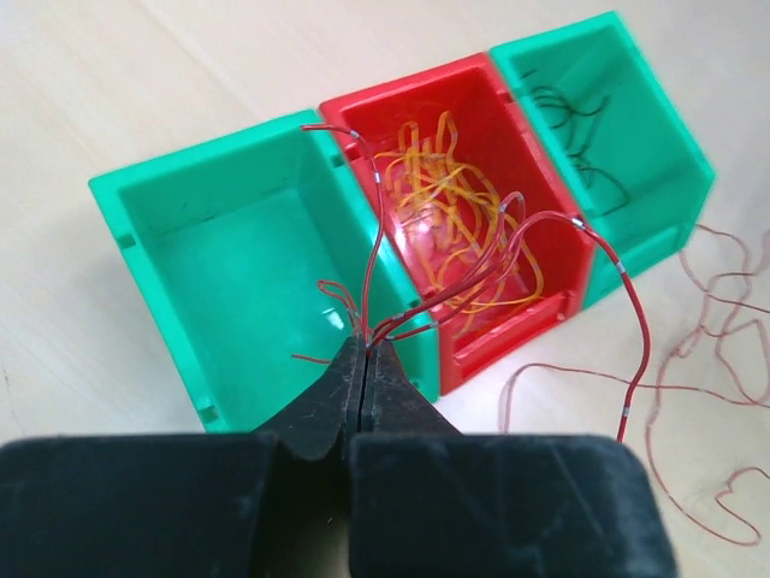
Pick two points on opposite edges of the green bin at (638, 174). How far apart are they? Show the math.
True size: about 18.7 cm
Edge pixels: (553, 30), (681, 247)
Size in the image = sqrt((681 - 553)^2 + (247 - 30)^2) = 252 px
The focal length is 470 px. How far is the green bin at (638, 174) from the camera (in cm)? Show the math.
Distance = focal length * true size / size in the image = 470 * 18.7 / 252 = 34.9 cm
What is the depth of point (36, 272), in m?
0.27
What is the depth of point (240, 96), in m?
0.33
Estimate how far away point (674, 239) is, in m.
0.35
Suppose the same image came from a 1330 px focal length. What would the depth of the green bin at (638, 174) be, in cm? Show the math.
Distance = focal length * true size / size in the image = 1330 * 18.7 / 252 = 98.7 cm
